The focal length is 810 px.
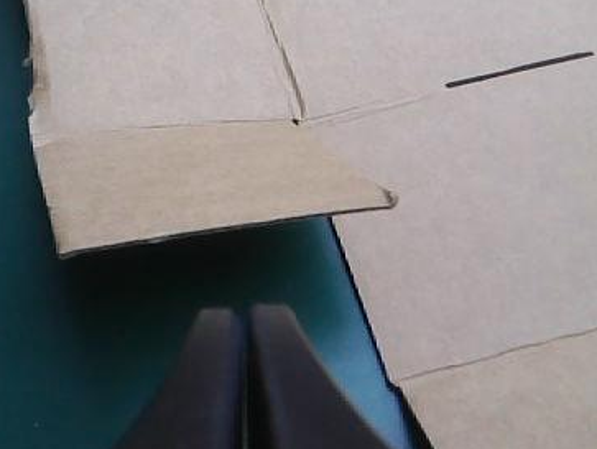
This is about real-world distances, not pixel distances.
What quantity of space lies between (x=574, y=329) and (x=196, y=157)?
0.133m

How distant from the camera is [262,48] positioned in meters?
0.319

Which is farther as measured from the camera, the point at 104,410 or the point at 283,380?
the point at 104,410

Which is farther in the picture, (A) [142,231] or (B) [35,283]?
(B) [35,283]

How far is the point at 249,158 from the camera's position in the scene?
270 millimetres

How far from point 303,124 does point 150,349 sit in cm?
10.2

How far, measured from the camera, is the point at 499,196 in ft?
0.957

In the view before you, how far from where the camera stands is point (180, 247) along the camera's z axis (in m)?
0.276

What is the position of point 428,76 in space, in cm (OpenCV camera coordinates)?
(5.0, -5.7, 31.6)

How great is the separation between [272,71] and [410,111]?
0.055 m

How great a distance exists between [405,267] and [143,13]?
14.9 cm

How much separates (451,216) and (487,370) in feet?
0.178

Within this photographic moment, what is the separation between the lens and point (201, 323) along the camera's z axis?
0.111m

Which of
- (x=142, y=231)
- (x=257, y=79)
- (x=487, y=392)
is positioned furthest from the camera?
(x=257, y=79)

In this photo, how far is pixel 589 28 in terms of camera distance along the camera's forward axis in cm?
32.9

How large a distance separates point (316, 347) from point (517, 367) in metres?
0.062

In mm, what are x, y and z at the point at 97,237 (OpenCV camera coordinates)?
(-53, 4, 215)

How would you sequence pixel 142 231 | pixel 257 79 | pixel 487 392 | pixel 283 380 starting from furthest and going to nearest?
pixel 257 79 → pixel 487 392 → pixel 142 231 → pixel 283 380

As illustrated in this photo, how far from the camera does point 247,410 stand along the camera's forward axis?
0.349 feet

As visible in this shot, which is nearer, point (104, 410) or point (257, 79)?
point (104, 410)

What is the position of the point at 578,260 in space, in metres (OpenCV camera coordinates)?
(0.092, 0.011, 0.281)

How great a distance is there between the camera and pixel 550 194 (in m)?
0.293

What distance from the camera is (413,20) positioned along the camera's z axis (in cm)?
32.9
